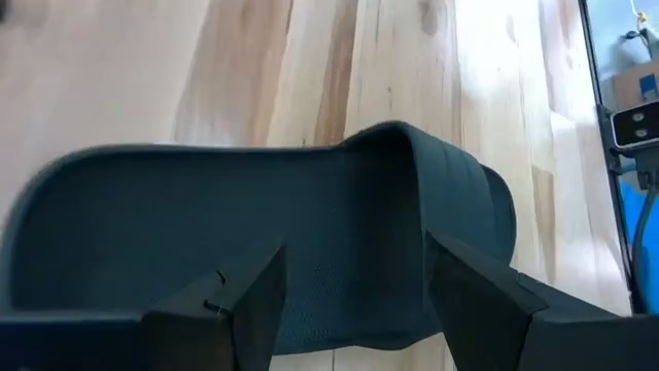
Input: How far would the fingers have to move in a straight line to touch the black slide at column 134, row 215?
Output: about 10 centimeters
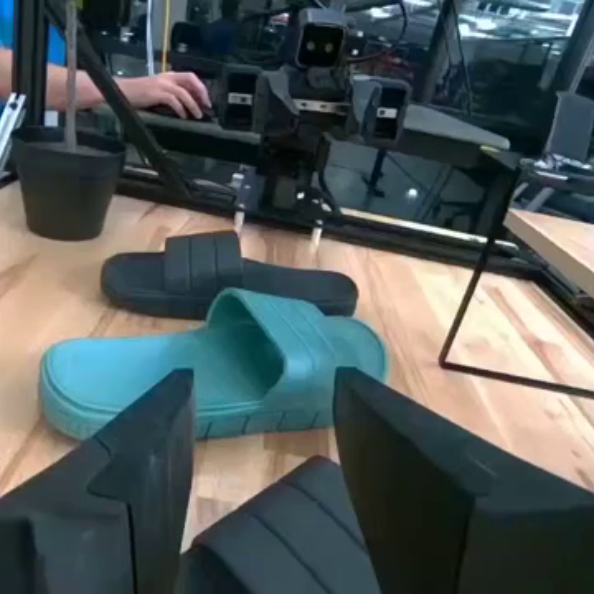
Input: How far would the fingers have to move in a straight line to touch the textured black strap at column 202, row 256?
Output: about 37 centimeters
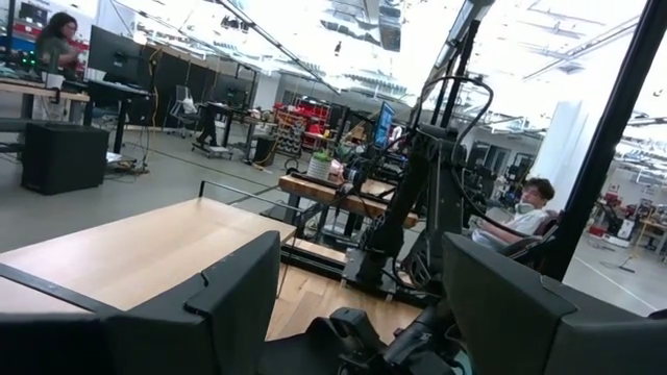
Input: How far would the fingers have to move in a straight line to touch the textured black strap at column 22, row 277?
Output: about 35 centimeters
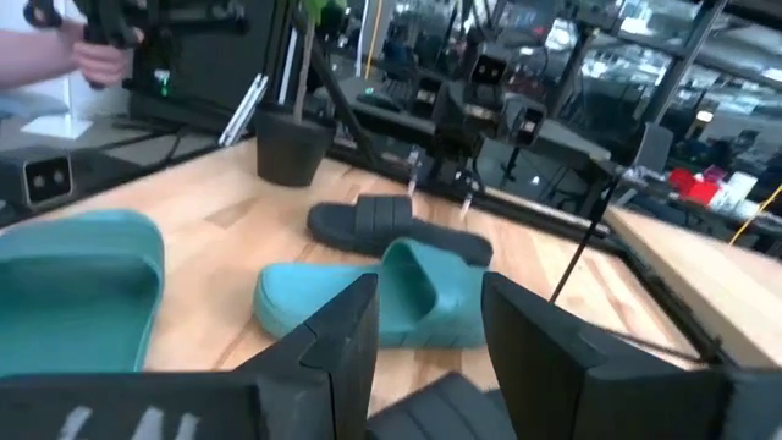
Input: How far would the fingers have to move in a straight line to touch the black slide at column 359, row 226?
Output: about 36 centimeters
